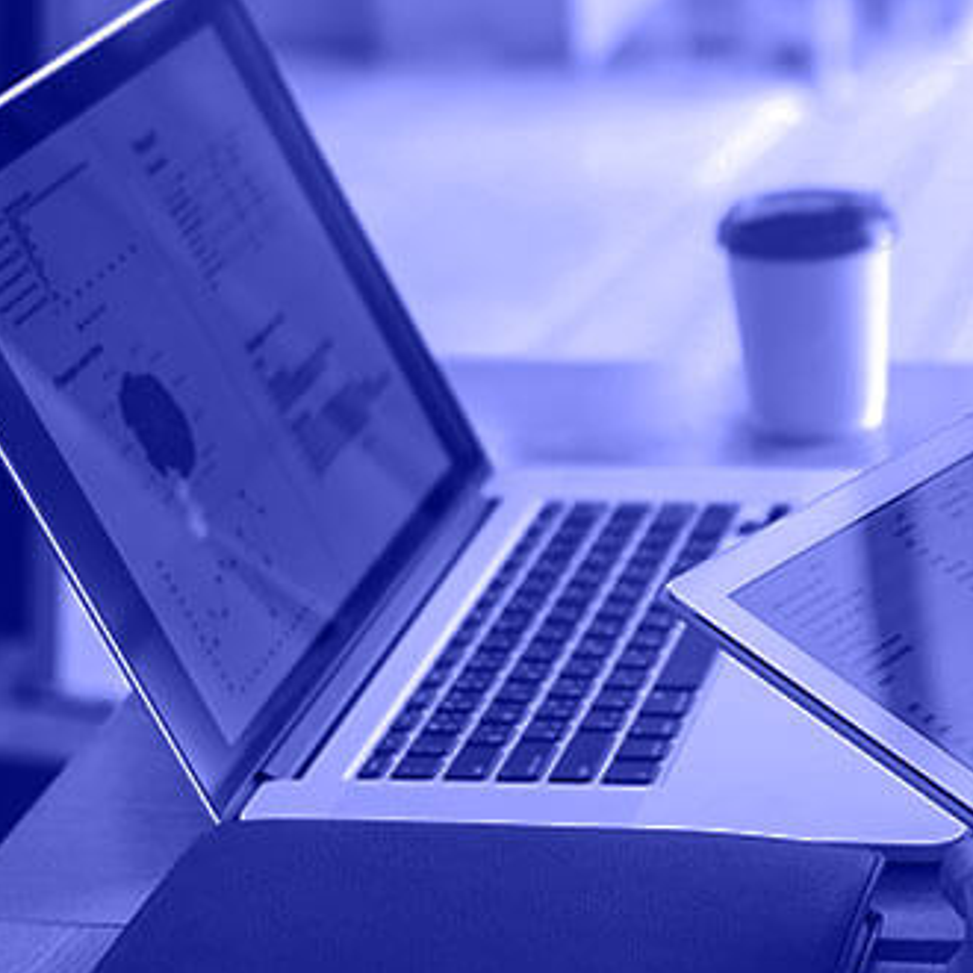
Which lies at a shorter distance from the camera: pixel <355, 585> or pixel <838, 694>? Pixel <838, 694>.
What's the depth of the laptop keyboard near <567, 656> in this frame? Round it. 4 feet.
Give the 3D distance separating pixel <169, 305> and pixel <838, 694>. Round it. 1 foot.
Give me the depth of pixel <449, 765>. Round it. 4 feet.
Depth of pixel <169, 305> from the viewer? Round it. 4 feet.
